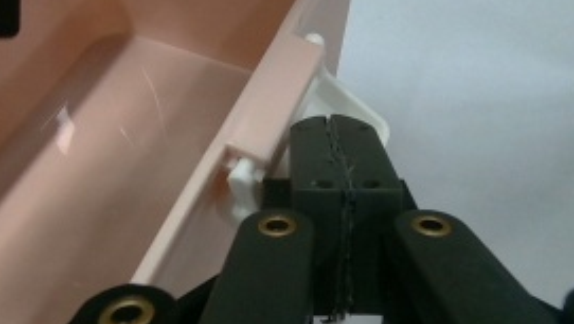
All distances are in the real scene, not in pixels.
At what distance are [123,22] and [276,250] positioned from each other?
0.783 feet

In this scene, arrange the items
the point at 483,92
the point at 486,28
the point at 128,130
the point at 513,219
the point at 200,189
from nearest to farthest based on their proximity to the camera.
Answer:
the point at 200,189
the point at 513,219
the point at 128,130
the point at 483,92
the point at 486,28

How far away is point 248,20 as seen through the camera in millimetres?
232

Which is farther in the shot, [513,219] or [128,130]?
[128,130]

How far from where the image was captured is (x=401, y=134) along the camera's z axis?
0.806ft

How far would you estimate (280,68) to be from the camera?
0.283 feet

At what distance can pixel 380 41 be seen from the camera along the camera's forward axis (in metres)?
0.281

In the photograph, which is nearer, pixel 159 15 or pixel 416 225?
pixel 416 225

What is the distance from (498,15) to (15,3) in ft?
0.931

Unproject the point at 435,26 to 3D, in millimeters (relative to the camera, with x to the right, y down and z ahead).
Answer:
(95, -87, 291)

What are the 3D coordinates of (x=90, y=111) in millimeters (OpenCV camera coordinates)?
(-105, -27, 248)

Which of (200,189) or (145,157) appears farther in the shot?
(145,157)

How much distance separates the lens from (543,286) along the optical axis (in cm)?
20.4

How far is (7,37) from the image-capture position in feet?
0.365

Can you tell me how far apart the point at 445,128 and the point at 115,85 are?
0.184m

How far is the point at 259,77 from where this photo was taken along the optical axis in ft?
0.276

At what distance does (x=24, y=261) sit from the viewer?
0.204 metres

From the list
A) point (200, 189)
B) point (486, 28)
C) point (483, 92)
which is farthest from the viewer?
point (486, 28)

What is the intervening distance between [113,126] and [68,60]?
0.052m

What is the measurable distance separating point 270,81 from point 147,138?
17.1 centimetres

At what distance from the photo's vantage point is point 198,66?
26.6 centimetres

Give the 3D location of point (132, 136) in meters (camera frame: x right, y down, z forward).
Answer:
(-0.080, -0.013, 0.240)

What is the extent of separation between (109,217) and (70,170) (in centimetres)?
3.4
